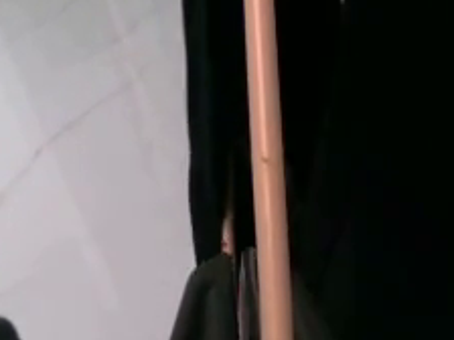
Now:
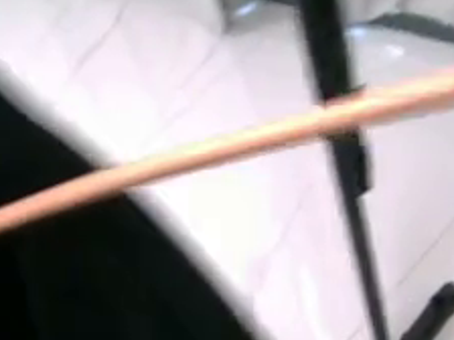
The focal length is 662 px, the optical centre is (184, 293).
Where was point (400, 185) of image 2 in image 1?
out of view
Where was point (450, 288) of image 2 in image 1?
out of view
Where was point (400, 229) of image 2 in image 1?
out of view
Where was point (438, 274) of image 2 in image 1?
out of view
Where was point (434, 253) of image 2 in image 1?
out of view
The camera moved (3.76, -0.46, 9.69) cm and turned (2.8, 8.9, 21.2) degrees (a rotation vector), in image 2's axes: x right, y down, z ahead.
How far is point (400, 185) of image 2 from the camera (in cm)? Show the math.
Match in image 1: out of view, so can't triangulate
Estimated depth ≈ 136.4 cm
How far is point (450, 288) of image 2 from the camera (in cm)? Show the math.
Match in image 1: out of view, so can't triangulate
Estimated depth ≈ 114.4 cm
